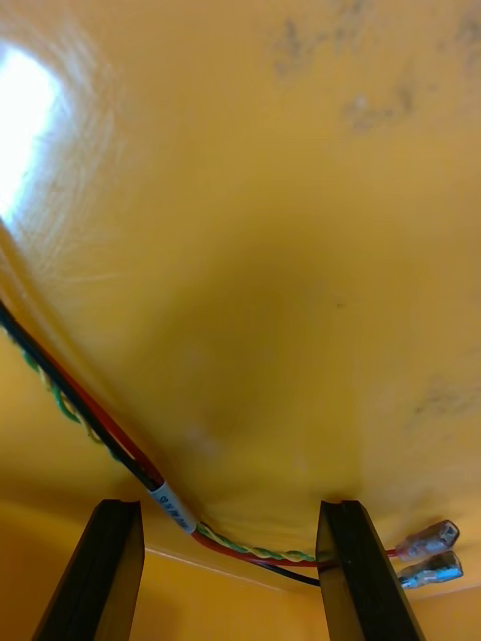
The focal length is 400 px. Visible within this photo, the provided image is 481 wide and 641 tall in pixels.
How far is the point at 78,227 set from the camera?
0.051 m

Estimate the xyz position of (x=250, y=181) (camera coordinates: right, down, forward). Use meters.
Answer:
(0.002, -0.016, 0.046)

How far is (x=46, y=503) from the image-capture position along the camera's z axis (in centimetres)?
10.5

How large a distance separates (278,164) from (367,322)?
28 mm

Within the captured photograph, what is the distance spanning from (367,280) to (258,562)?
10.9cm

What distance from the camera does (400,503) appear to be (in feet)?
0.324

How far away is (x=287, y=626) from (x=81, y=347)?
0.145 meters

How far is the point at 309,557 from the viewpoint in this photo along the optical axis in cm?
12.4

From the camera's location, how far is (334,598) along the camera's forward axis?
0.276ft

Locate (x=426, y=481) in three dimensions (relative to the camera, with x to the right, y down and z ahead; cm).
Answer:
(4.5, 3.7, 9.1)

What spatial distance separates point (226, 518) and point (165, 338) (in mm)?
68

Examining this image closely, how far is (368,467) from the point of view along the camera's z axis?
0.088 meters

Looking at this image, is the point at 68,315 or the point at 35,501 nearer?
the point at 68,315

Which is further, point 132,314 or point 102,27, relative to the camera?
point 132,314

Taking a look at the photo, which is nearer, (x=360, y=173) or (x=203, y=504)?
(x=360, y=173)

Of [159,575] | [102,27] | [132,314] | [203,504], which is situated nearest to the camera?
[102,27]

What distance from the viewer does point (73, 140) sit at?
0.044m

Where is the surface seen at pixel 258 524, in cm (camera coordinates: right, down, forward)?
(0.7, 5.7, 10.9)

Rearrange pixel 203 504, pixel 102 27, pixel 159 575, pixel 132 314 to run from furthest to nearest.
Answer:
pixel 159 575, pixel 203 504, pixel 132 314, pixel 102 27

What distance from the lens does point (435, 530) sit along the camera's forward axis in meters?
0.105

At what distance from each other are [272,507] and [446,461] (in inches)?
1.72

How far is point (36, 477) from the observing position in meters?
0.095

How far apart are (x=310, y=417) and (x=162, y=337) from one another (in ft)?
0.108
